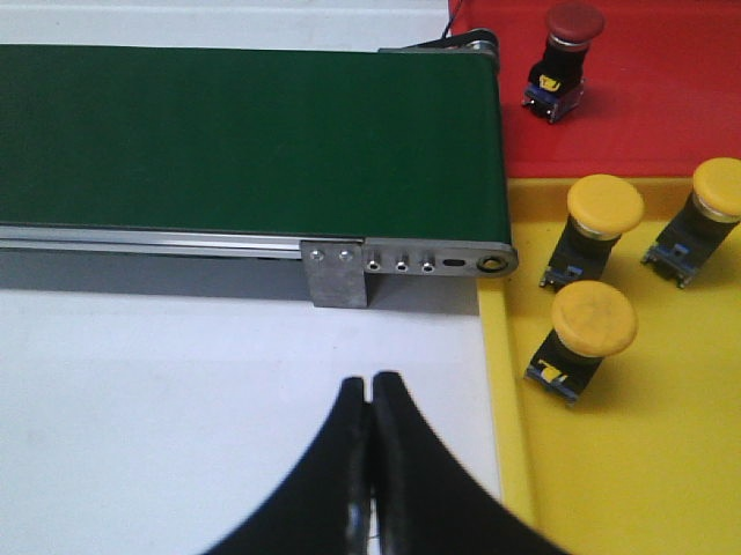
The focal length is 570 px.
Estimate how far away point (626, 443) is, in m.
0.303
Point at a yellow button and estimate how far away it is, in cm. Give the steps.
Pixel: (595, 323)
Opposite edges: (594, 281), (594, 356)
Apparent size = 356 - 281 = 75 px
Physical size ≈ 3.7 cm
Depth = focal length × physical size / apparent size = 570 × 3.7 / 75 = 28.1 cm
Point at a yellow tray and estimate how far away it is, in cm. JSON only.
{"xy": [631, 471], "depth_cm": 29.5}
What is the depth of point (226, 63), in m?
0.371
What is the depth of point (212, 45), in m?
0.497
